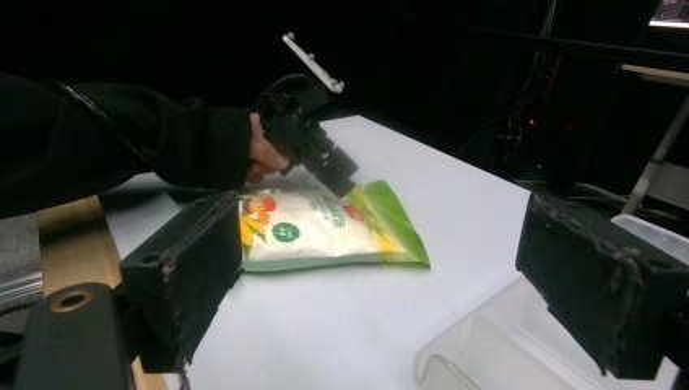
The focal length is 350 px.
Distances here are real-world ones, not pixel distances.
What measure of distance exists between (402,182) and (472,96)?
50.01 inches

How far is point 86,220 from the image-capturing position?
389 mm

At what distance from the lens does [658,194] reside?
142.7cm

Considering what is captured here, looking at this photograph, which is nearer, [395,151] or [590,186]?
[395,151]

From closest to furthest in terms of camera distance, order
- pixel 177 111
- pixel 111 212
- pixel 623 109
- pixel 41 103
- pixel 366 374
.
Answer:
1. pixel 366 374
2. pixel 41 103
3. pixel 177 111
4. pixel 111 212
5. pixel 623 109

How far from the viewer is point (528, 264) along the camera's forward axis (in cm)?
9.2

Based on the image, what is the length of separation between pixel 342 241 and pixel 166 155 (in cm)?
19.0

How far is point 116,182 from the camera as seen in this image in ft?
1.137

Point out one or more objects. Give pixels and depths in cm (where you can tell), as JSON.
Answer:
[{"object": "bag", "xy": [325, 226], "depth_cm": 34.6}, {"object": "clear container", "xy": [520, 348]}]

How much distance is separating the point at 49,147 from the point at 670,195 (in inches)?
74.88

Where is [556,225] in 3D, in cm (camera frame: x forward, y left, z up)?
(8.1, -4.9, -0.7)

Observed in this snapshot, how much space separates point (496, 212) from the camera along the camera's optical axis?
17.90 inches

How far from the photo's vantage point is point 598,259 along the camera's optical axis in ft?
0.228

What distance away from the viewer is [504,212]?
0.456 meters

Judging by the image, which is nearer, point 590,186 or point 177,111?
point 177,111

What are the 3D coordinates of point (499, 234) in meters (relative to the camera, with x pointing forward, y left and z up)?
(0.410, -0.181, -0.047)

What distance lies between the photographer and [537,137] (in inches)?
79.82

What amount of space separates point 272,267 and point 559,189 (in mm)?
1968
